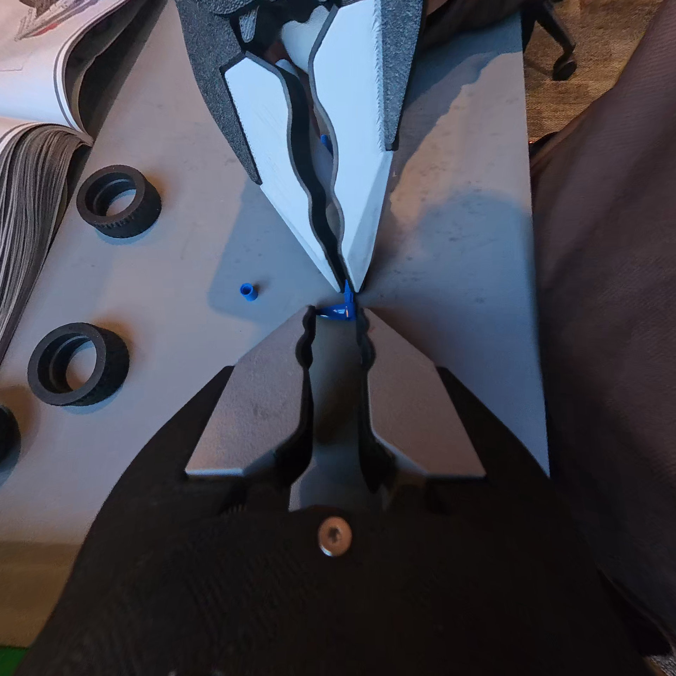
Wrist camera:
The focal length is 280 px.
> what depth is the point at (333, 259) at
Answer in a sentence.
From where the picture was taken, the point at (333, 259) is about 14 cm away.
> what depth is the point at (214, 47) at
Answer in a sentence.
From where the picture was taken, the point at (214, 47) is about 11 cm away.
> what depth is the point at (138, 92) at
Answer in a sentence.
From where the picture was taken, the point at (138, 92) is about 20 cm away.
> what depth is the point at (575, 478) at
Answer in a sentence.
From where the picture was taken, the point at (575, 478) is about 13 cm away.
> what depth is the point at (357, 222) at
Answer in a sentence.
From where the picture was taken, the point at (357, 222) is about 12 cm away.
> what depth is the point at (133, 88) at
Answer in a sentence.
From where the picture was taken, the point at (133, 88) is about 20 cm away.
